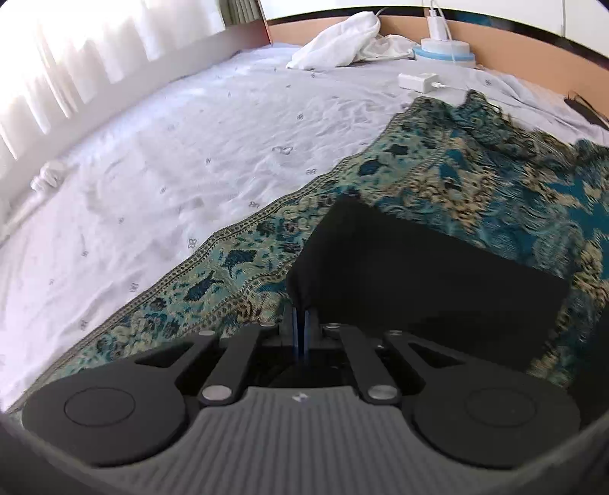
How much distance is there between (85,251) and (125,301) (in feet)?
0.560

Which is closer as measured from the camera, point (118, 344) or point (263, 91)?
point (118, 344)

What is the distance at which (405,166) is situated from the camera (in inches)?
10.79

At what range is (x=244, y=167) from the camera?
1.183ft

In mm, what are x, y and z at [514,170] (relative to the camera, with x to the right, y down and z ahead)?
(226, -76, 232)

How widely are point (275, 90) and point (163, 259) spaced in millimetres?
435

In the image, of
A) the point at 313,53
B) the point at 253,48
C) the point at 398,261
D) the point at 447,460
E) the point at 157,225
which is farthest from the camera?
the point at 253,48

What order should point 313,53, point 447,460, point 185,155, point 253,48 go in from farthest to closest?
point 253,48 > point 313,53 > point 185,155 > point 447,460

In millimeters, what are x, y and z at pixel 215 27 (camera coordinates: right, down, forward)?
(-406, -1008, 1010)

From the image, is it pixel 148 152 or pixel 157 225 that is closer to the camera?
pixel 157 225

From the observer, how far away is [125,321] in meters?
0.238

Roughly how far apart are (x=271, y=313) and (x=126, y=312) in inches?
6.35

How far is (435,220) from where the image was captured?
0.739 feet

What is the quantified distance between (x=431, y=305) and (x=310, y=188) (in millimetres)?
182

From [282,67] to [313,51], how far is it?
99mm

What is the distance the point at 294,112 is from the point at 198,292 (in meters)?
0.337

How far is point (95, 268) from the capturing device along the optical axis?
1.006 ft

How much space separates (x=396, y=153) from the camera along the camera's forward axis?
289 mm

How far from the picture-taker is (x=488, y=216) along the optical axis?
0.213m

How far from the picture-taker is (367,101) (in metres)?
0.396

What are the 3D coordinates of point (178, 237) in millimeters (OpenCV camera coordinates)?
(-138, -5, 300)

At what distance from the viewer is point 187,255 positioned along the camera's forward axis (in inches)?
10.91

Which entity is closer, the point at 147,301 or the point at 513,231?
the point at 513,231
